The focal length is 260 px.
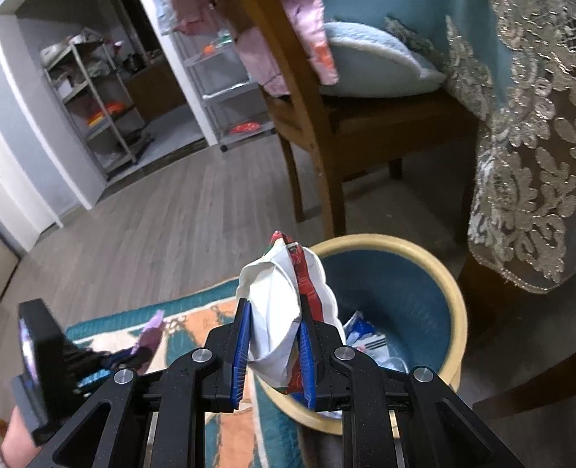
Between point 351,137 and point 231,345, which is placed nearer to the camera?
point 231,345

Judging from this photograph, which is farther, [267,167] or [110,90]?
[110,90]

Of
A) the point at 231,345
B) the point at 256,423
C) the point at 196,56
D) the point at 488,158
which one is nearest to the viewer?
the point at 231,345

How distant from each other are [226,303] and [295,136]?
277 millimetres

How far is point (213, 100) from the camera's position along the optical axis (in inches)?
46.91

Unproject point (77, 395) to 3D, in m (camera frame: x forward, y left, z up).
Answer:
(0.142, 0.190, -0.146)

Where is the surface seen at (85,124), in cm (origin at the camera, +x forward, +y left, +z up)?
(160.0, 174.1, 97.4)

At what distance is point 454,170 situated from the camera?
786 mm

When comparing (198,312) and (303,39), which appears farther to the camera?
(198,312)

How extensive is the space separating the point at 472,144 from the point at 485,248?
3.073ft

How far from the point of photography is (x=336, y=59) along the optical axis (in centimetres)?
21.4

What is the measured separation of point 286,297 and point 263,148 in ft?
4.112

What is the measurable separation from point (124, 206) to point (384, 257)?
150.0 centimetres

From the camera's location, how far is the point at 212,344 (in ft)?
0.278

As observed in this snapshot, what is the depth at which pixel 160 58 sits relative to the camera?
101.32 inches

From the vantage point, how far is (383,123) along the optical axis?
0.307 meters

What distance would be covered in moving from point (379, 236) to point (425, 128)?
17.5 centimetres

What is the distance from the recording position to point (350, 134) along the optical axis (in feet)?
1.028

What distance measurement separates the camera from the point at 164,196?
123.4 centimetres

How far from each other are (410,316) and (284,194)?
0.661m

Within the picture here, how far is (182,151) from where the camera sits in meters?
1.657

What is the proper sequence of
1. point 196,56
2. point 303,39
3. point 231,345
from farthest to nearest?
point 196,56
point 303,39
point 231,345

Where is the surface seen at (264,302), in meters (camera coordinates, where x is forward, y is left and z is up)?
(0.115, 0.010, -0.031)
